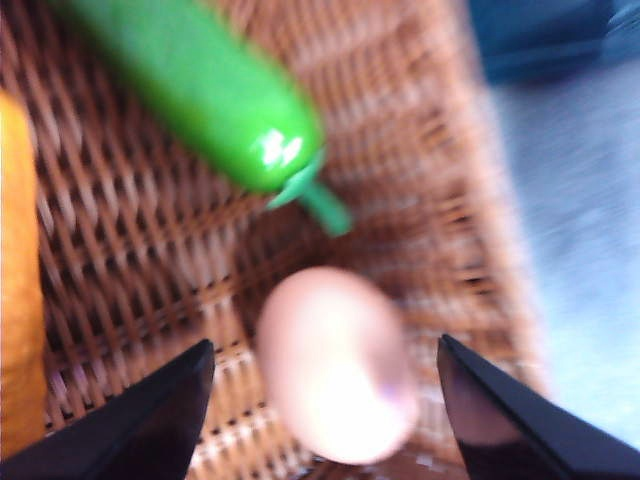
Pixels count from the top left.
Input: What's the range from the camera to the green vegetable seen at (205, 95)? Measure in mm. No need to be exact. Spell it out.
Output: one hundred seven millimetres
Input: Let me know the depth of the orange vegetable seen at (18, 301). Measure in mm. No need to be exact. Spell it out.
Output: eighty-five millimetres
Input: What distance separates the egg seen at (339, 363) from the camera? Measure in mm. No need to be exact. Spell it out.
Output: one hundred seventeen millimetres
